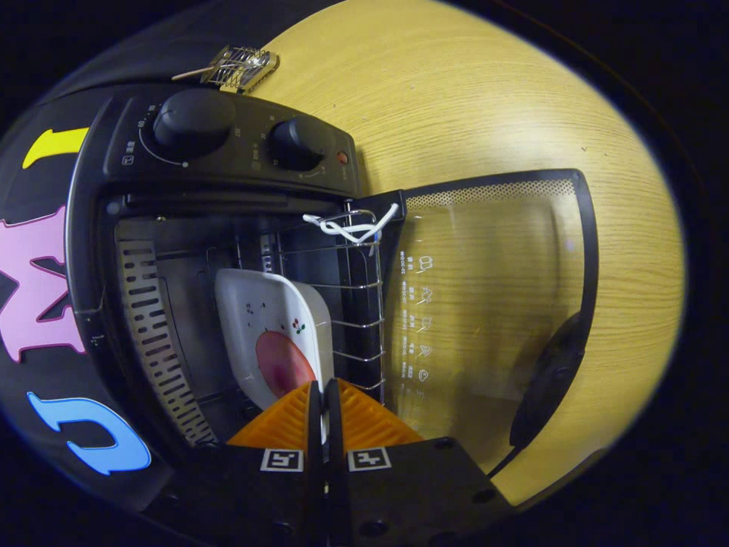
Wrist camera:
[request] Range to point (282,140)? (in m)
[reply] 0.112m.
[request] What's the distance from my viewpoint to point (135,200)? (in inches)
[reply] 2.5in.
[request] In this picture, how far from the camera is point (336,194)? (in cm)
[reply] 15.6cm.
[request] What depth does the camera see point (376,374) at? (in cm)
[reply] 17.2cm.
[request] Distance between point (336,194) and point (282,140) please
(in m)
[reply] 0.055m.
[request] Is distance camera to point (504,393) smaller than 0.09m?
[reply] Nope.
